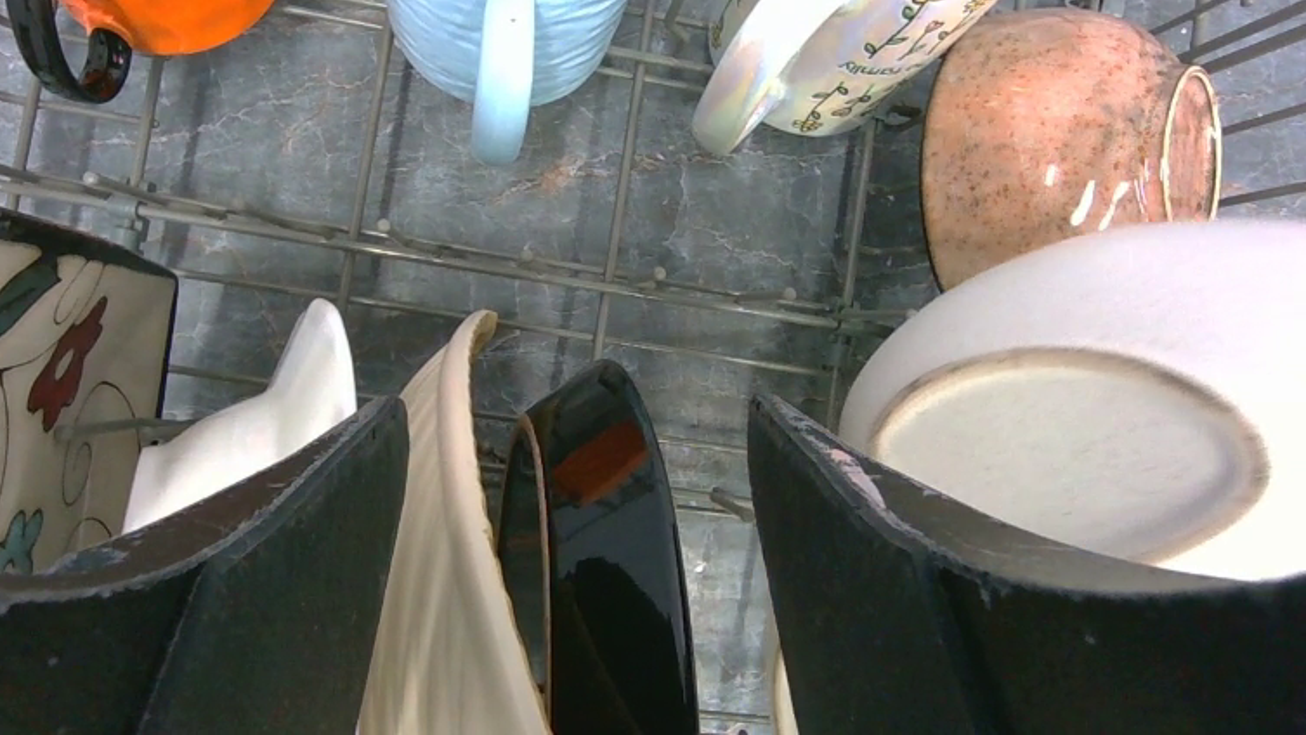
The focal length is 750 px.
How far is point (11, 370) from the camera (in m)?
0.174
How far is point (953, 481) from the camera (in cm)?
17.8
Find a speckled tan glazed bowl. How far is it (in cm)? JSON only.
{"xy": [1070, 120], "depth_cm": 24.1}
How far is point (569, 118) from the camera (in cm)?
35.6
